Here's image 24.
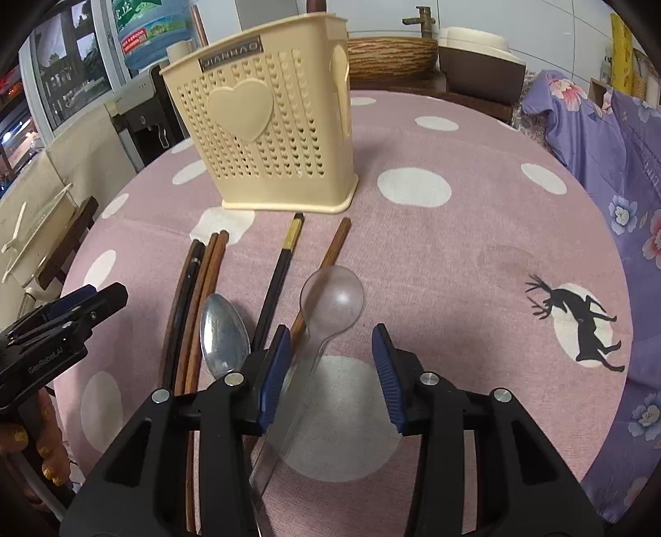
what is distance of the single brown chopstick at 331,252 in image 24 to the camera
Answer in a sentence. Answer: I'd estimate 17.6 centimeters.
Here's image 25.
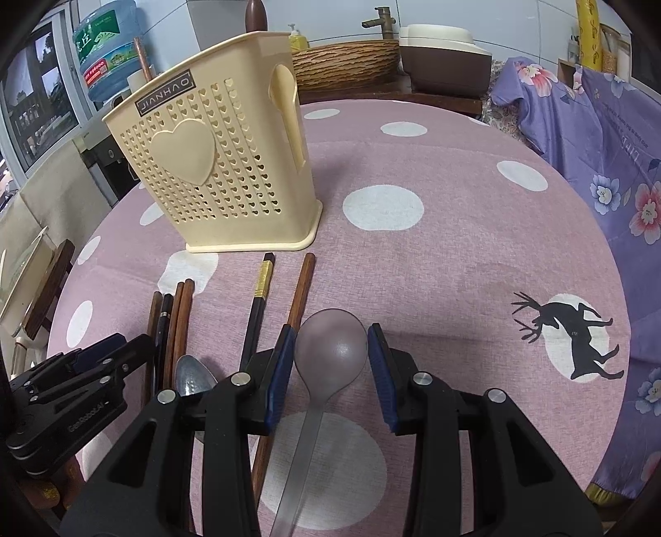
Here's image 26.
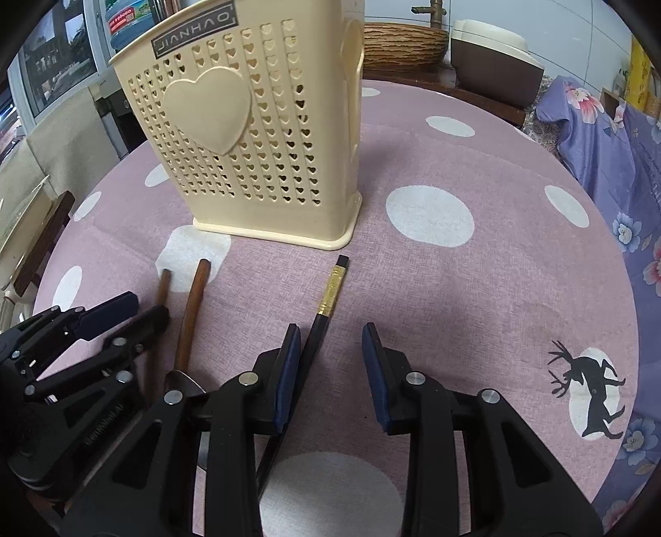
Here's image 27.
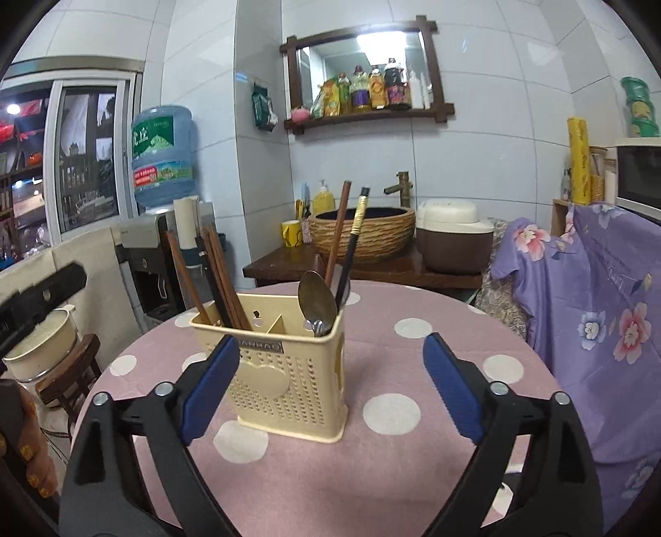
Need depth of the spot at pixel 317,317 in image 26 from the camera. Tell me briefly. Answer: Approximately 13.6 centimeters.
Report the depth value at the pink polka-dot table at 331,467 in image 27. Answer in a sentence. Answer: The pink polka-dot table at 331,467 in image 27 sits about 20.3 centimeters away.
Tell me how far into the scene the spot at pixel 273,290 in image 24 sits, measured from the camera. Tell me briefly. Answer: About 16.5 centimeters from the camera.
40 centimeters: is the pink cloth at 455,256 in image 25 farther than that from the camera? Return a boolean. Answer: False
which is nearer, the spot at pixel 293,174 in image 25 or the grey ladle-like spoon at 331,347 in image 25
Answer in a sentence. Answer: The grey ladle-like spoon at 331,347 in image 25 is closer.
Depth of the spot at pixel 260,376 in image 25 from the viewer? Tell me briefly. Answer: 8.0 centimeters from the camera.
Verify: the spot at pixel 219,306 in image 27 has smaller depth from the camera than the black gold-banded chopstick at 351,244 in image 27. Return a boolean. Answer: False
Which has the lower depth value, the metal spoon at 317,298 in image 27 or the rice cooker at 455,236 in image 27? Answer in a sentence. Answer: The metal spoon is the nearer one.
